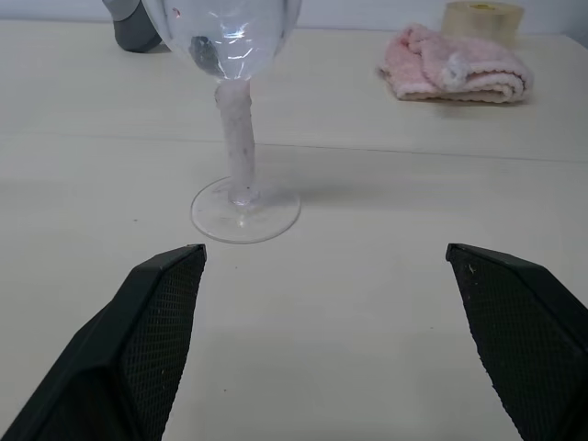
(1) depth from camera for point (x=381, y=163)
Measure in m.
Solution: 0.275
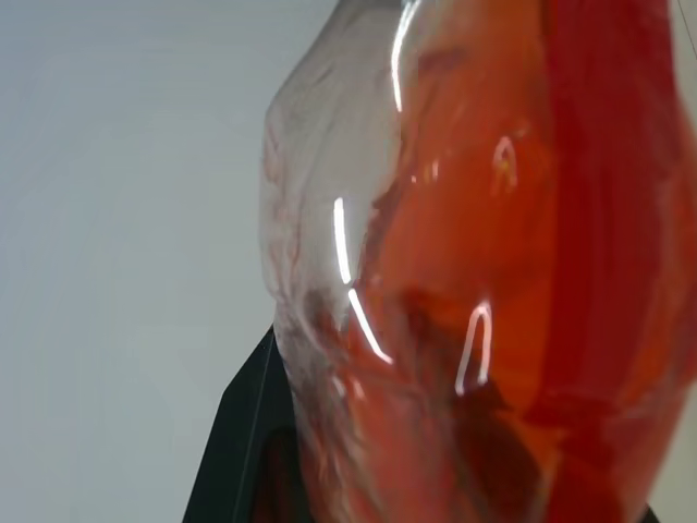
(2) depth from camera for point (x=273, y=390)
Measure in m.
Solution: 0.070
